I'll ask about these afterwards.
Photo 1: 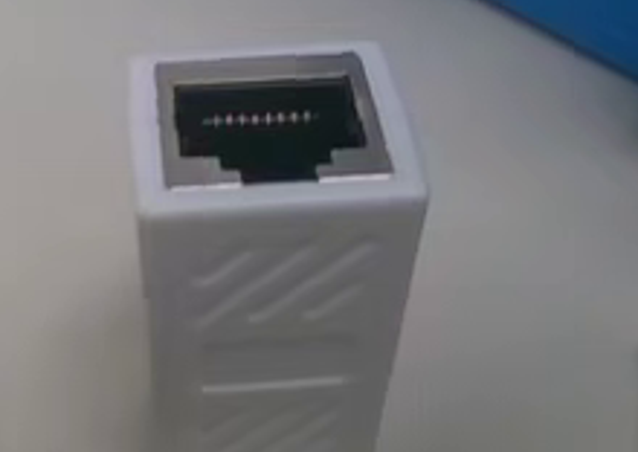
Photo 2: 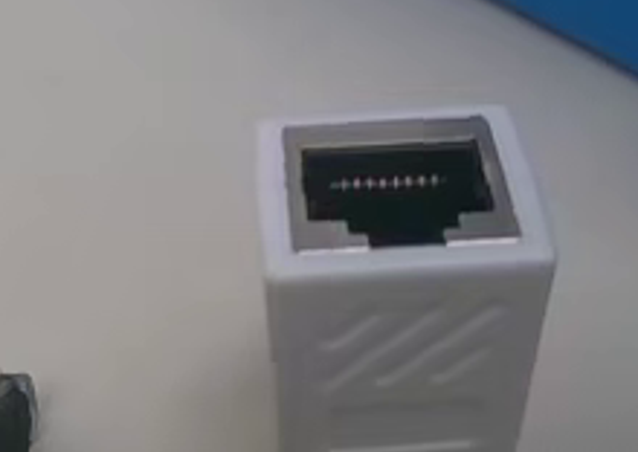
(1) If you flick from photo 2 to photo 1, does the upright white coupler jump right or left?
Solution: left
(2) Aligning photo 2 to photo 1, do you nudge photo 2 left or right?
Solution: left
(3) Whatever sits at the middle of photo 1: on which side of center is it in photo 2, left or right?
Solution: right
